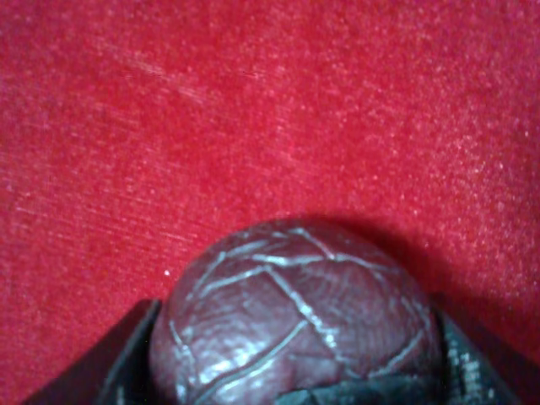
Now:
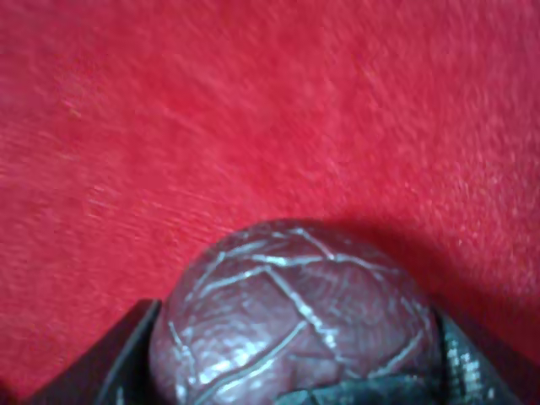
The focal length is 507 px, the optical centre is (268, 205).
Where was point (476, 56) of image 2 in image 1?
[448, 26]
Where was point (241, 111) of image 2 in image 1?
[181, 101]
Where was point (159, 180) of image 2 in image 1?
[94, 183]
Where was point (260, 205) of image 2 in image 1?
[211, 207]
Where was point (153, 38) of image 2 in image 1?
[73, 19]
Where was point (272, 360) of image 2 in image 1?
moved
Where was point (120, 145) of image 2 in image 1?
[47, 144]
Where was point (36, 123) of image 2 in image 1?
out of view
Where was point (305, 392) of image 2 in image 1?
moved
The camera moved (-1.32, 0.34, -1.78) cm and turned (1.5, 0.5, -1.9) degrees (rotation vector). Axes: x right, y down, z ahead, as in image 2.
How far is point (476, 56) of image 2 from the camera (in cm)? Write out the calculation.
Match in image 1: (448, 26)
Lens distortion: small
With the camera's turn undone = (448, 26) rotated by (-1.5, -0.5, 1.9) degrees = (447, 47)
Disparity in x = 447 - 476 = -29 px
Pixels from centre = 447 - 268 = 179 px
Depth = (focal length * move right - pixels from centre * move ahead) / disparity = (507 * (-1.32) - 179 * (-1.78)) / (-29) = (-669.24 - (-318.62)) / (-29) = -350.62 / (-29) = 12.1 cm
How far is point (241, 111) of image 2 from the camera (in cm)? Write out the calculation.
Match in image 1: (181, 101)
Lens distortion: small
With the camera's turn undone = (181, 101) rotated by (-1.5, -0.5, 1.9) degrees = (180, 112)
Disparity in x = 180 - 241 = -61 px
Pixels from centre = 180 - 268 = -88 px
Depth = (focal length * move right - pixels from centre * move ahead) / disparity = (507 * (-1.32) - (-88) * (-1.78)) / (-61) = (-669.24 - 156.64) / (-61) = -825.88 / (-61) = 13.5 cm
